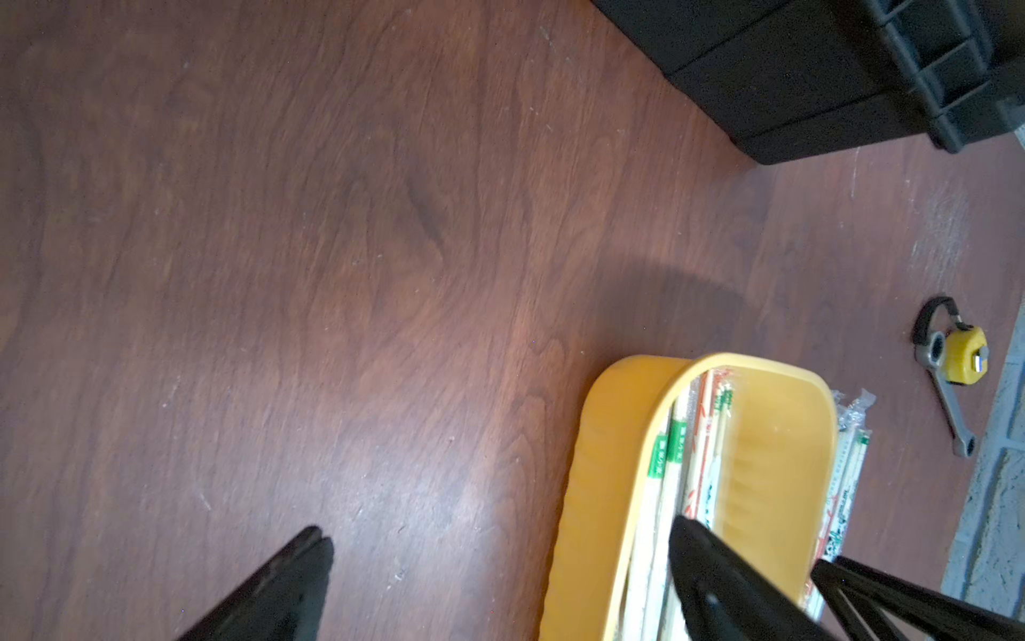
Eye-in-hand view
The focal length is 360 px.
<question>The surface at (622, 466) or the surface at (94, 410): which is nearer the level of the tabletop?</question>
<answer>surface at (94, 410)</answer>
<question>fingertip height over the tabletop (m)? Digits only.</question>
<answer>0.098</answer>
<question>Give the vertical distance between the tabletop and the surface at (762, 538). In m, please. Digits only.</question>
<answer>0.030</answer>
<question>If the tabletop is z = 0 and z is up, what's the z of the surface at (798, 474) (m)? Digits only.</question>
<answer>0.044</answer>
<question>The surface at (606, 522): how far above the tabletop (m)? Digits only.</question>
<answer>0.038</answer>
